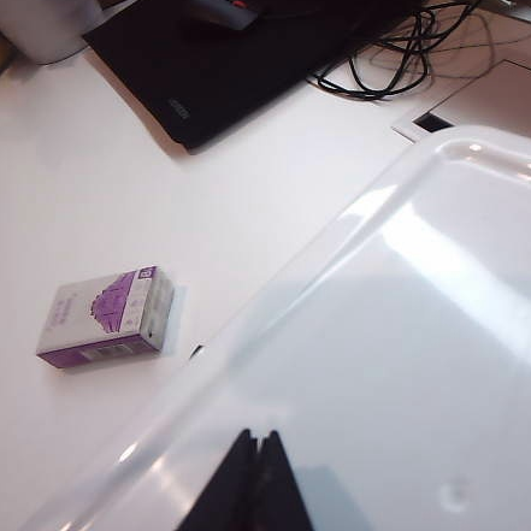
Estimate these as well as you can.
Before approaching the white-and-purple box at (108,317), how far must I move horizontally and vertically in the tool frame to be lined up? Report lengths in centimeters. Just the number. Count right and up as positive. (-12.2, -13.7)
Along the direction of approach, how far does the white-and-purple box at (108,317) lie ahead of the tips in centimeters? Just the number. 20.1
